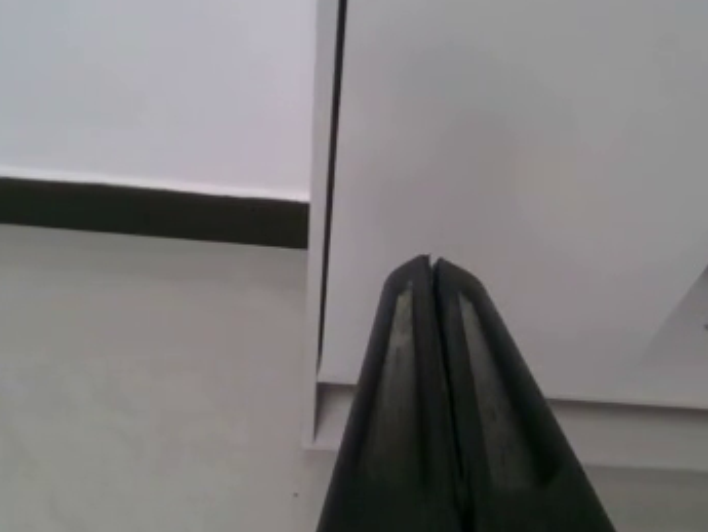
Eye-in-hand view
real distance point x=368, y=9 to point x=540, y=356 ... 32 cm
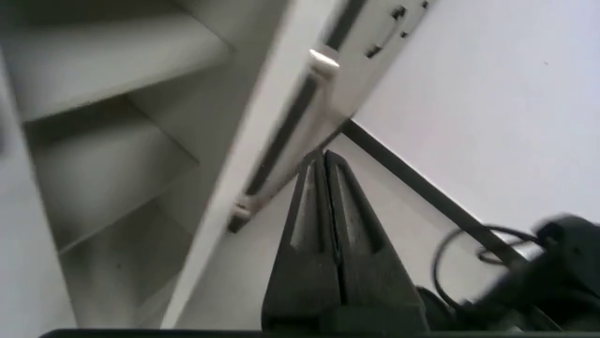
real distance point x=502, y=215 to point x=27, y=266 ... 117 cm
